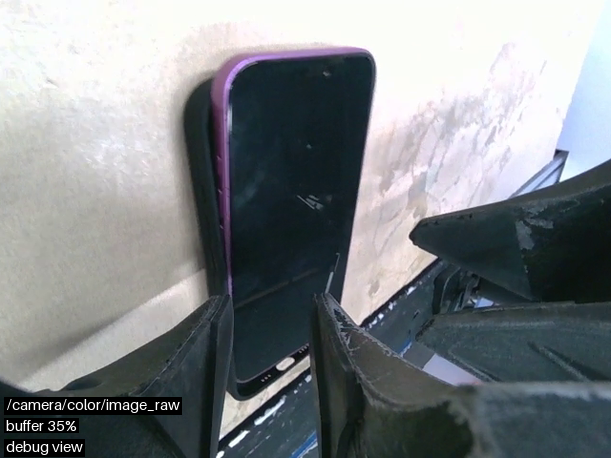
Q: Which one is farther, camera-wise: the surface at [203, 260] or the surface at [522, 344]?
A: the surface at [203, 260]
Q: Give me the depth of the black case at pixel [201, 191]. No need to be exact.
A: 14 centimeters
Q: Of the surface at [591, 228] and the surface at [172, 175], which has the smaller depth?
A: the surface at [172, 175]
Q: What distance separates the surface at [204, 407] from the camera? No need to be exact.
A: 10 centimeters
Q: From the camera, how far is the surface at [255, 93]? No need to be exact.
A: 13 centimeters
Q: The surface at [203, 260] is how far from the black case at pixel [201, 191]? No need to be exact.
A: 3 centimeters
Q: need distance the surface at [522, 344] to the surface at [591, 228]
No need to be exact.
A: 8 centimeters
